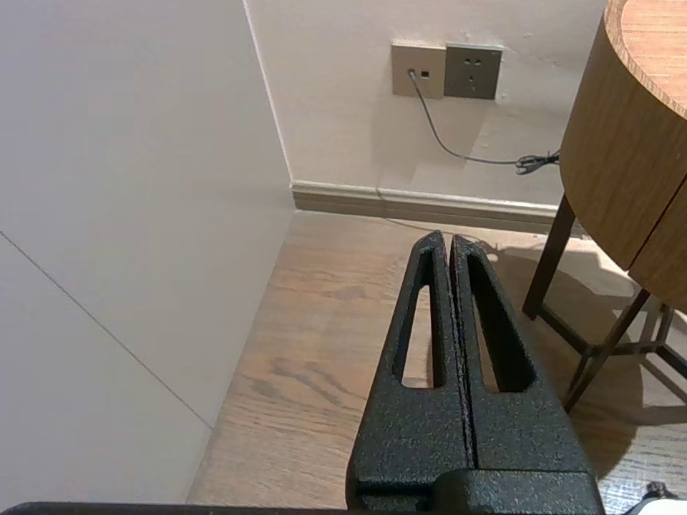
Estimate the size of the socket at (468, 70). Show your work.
Actual size ≈ 8.2 cm
Endpoints: (446, 69), (499, 73)
Size in the image = √((499 − 446)² + (73 − 69)²) = 53 px
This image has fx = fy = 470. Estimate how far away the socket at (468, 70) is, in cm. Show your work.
Distance = focal length × actual size ÷ size in the image = 470 × 8.2 ÷ 53 = 72.7 cm
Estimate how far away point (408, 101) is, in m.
0.795
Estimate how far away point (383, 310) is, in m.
0.886
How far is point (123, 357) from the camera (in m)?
0.521
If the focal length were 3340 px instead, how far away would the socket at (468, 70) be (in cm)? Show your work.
Distance = focal length × actual size ÷ size in the image = 3340 × 8.2 ÷ 53 = 516.8 cm
